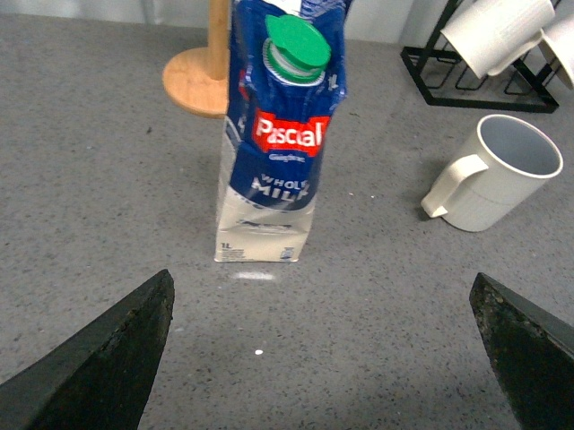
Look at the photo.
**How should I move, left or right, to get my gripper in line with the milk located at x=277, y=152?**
left

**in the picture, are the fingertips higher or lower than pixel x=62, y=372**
higher

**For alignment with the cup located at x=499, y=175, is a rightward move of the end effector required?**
yes

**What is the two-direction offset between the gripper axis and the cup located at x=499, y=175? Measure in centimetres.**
right: 17.6 centimetres, down: 5.4 centimetres

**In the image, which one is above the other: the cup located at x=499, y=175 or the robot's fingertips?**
the cup located at x=499, y=175

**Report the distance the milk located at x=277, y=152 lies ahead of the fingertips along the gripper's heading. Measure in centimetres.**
9.7 centimetres

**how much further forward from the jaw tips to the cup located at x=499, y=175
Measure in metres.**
0.209 metres

